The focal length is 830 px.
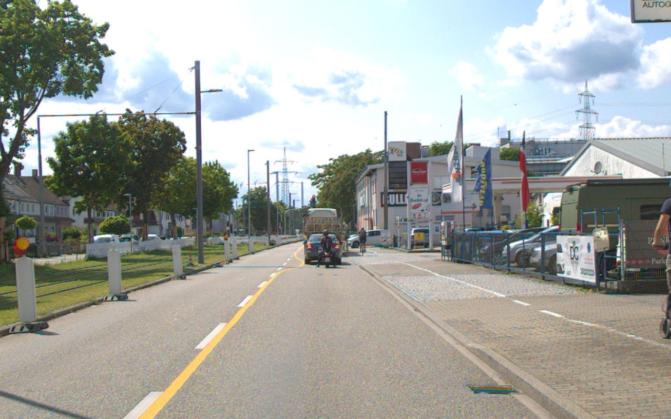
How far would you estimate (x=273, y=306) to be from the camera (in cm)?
1695

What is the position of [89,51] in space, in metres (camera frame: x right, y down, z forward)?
(-12.26, -7.52, 41.58)

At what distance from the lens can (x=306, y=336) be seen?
1228 centimetres

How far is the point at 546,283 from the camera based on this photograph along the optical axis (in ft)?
70.1

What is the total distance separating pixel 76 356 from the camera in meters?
10.7

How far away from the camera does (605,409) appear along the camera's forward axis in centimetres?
684

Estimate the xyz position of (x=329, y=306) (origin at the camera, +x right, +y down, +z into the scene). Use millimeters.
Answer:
(-129, 1922, 17041)

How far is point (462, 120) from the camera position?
116 feet

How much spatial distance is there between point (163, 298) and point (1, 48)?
827 inches

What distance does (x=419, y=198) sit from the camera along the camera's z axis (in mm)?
58733

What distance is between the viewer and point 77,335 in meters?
13.2

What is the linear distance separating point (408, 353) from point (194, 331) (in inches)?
145

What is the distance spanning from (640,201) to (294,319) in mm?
11913

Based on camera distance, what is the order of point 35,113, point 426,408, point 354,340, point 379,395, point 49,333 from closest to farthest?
point 426,408 → point 379,395 → point 354,340 → point 49,333 → point 35,113

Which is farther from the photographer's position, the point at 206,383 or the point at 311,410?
the point at 206,383

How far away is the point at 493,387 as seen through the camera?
8.54 metres

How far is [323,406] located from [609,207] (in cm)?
1710

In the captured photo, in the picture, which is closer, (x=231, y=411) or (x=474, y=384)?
(x=231, y=411)

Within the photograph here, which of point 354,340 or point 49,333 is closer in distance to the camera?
point 354,340

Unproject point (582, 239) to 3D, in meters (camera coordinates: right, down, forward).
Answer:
(5.83, 0.67, 19.53)

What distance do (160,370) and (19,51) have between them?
1263 inches

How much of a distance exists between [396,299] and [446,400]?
11262 millimetres

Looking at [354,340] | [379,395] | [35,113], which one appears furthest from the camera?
[35,113]
